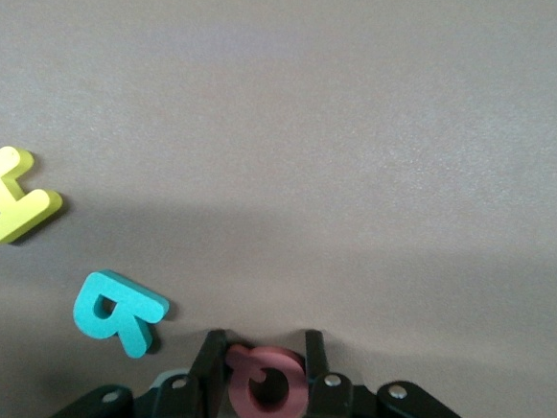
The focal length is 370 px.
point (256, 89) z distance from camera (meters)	0.154
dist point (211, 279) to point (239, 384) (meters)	0.043
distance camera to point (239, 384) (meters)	0.145
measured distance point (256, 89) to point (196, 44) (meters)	0.031
